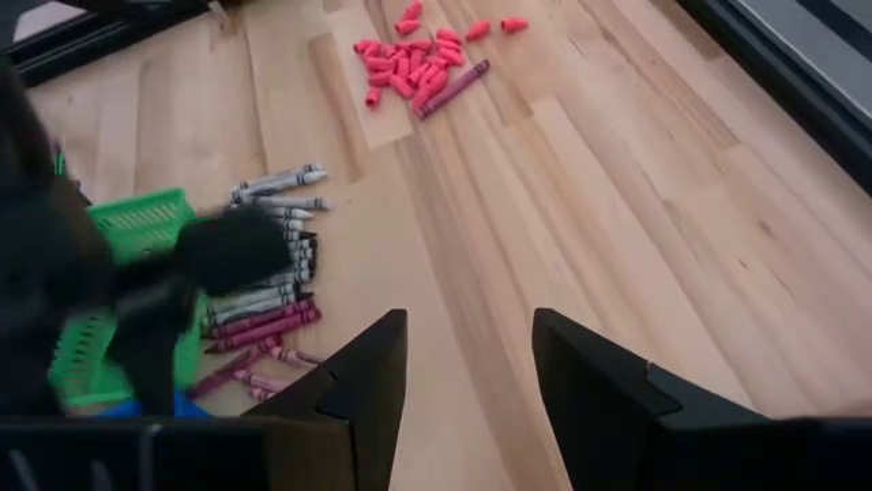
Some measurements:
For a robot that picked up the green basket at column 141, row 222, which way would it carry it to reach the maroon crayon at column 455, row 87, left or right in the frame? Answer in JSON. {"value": "right"}
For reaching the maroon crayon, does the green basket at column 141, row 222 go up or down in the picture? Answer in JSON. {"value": "up"}
